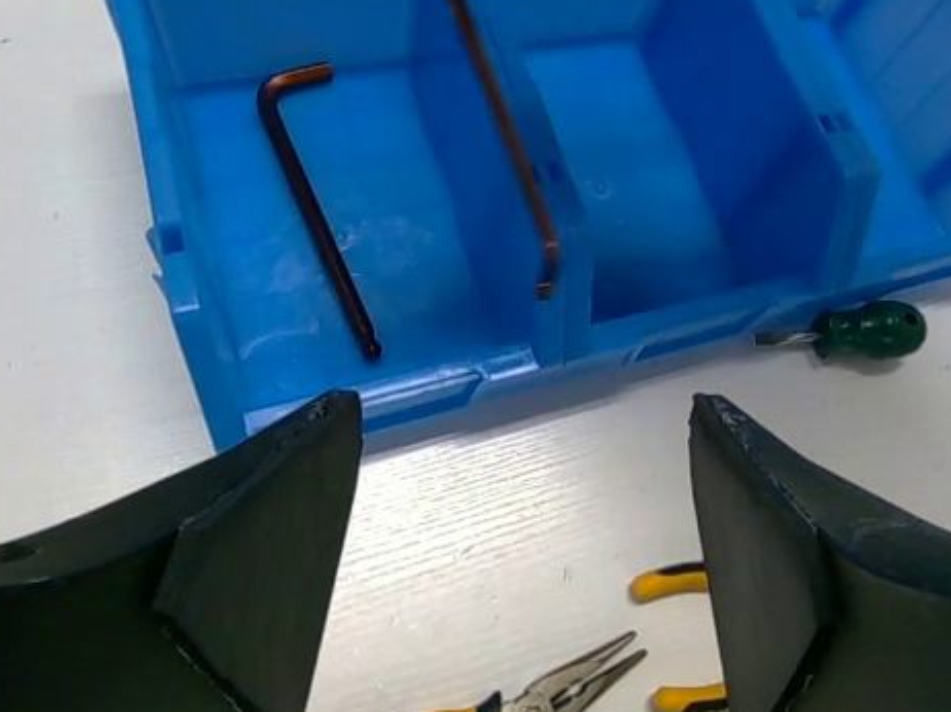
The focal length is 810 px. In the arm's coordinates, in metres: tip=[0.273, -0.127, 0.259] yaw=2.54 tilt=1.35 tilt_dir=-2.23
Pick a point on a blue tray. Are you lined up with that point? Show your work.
Blue tray: at (805, 122)
Where the gripper would land, going straight down: (408, 594)
Offset right in the picture ≈ 0.164 m
Offset up in the picture ≈ 0.208 m
Picture right, in the arm's axes = (cos(yaw), sin(yaw)) = (cos(2.54), sin(2.54)) = (-0.824, 0.566)
Picture up, in the arm's axes = (-sin(yaw), cos(yaw)) = (-0.566, -0.824)
Move = offset right × picture right + offset up × picture up = 0.164 × (-0.824, 0.566) + 0.208 × (-0.566, -0.824) = (-0.253, -0.079) m
Goal = tip + move = (0.273, -0.127) + (-0.253, -0.079) = (0.020, -0.206) m
Length of the move = √((-0.253)² + (-0.079)²) = 0.265 m
Lined up (within 0.02 m)? 0.265 ≥ 0.02, so no
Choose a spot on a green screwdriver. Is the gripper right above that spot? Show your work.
Green screwdriver: at (879, 332)
Where the gripper would land, going straight down: (408, 594)
Offset right in the picture ≈ 0.245 m
Offset up in the picture ≈ 0.141 m
Picture right, in the arm's axes = (cos(yaw), sin(yaw)) = (cos(2.54), sin(2.54)) = (-0.824, 0.566)
Picture up, in the arm's axes = (-sin(yaw), cos(yaw)) = (-0.566, -0.824)
Move = offset right × picture right + offset up × picture up = 0.245 × (-0.824, 0.566) + 0.141 × (-0.566, -0.824) = (-0.282, 0.022) m
Goal = tip + move = (0.273, -0.127) + (-0.282, 0.022) = (-0.009, -0.105) m
Length of the move = √((-0.282)² + 0.022²) = 0.283 m
Lined up (within 0.02 m)? 0.283 ≥ 0.02, so no
